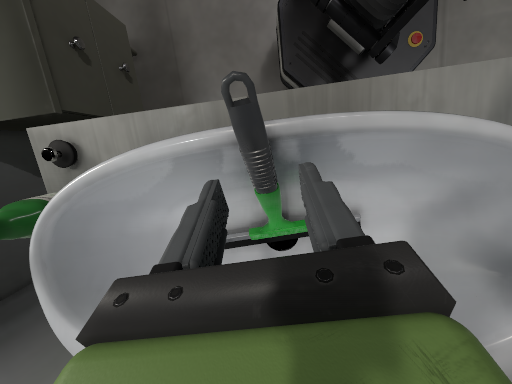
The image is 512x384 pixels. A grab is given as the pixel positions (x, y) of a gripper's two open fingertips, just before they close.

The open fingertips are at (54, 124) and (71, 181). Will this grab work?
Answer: Yes

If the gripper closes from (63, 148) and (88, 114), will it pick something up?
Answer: No

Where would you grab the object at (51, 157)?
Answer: [[58, 132], [68, 174]]

